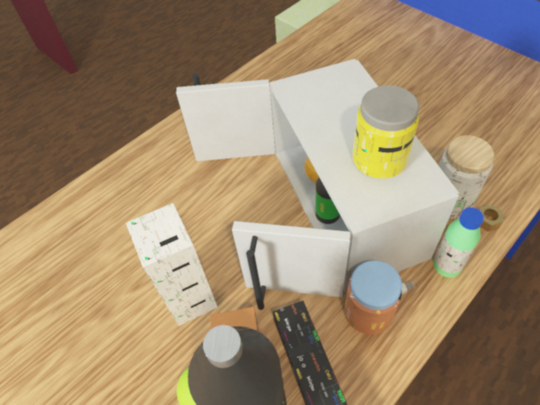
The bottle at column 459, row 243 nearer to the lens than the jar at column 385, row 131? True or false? False
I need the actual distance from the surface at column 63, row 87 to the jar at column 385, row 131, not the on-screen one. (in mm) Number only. 1944
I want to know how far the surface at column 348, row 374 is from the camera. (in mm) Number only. 655
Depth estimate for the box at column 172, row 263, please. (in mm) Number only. 583
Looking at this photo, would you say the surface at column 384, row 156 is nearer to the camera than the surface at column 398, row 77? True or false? True
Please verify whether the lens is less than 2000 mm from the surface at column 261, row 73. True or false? True
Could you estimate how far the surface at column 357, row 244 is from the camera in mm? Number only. 616
